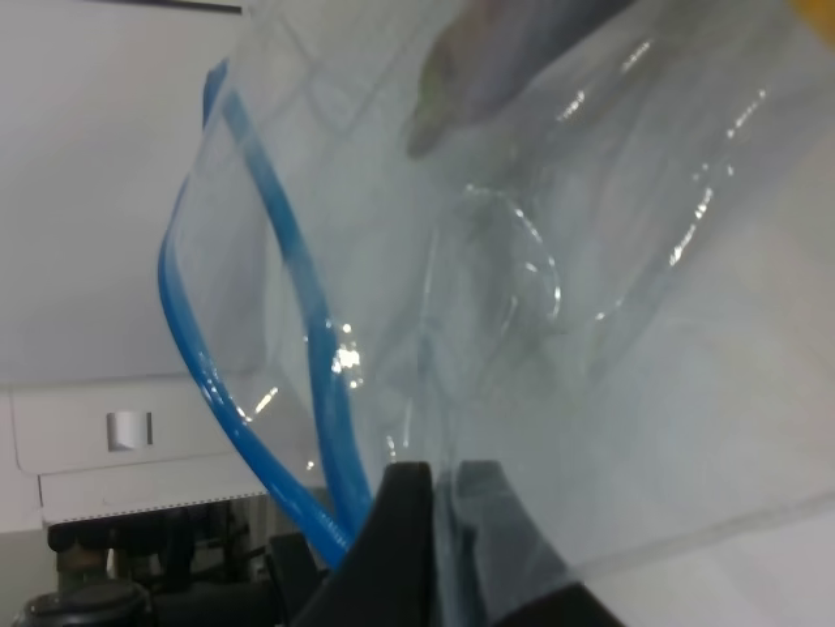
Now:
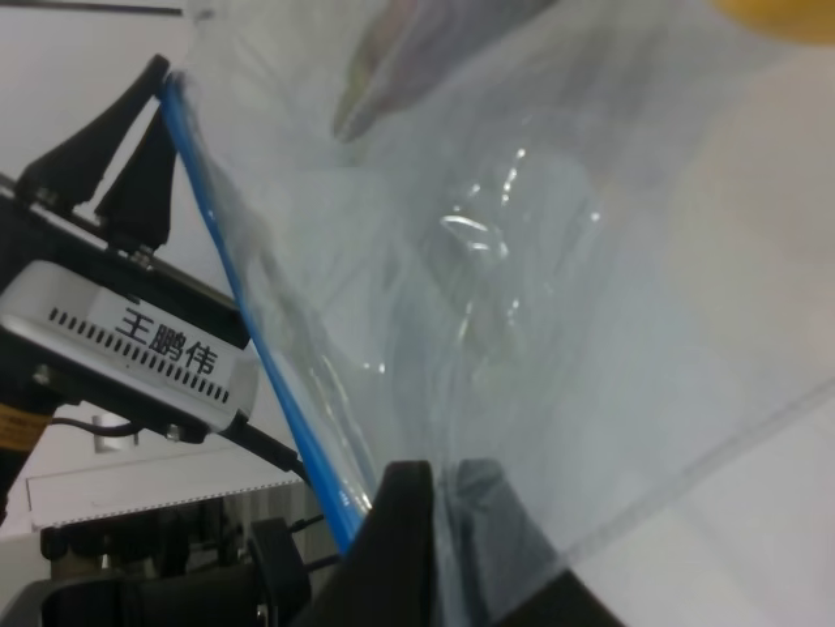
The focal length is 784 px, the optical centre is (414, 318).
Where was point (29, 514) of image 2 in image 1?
[40, 510]
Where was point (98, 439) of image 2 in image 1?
[112, 437]
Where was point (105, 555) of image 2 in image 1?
[111, 550]
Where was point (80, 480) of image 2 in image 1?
[91, 477]
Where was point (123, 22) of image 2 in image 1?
[155, 20]
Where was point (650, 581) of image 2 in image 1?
out of view
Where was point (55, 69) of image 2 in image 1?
[85, 65]
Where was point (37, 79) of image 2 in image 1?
[66, 74]
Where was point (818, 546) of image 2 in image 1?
out of view
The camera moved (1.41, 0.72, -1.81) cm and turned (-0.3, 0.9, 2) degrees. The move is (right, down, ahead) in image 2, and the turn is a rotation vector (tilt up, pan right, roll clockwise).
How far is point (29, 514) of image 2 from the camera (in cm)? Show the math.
Same point in image 1: (40, 510)
Lens distortion: small
With the camera's turn undone = (40, 510) rotated by (0.3, -0.9, -2) degrees = (32, 520)
Disparity in y = 520 − 514 = 6 px, too small to triangulate
Estimated depth ≈ 142.9 cm
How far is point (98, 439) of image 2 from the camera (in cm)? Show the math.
Same point in image 1: (112, 437)
Lens distortion: small
With the camera's turn undone = (112, 437) rotated by (0.3, -0.9, -2) degrees = (102, 444)
Disparity in y = 444 − 439 = 5 px, too small to triangulate
Estimated depth ≈ 142.4 cm
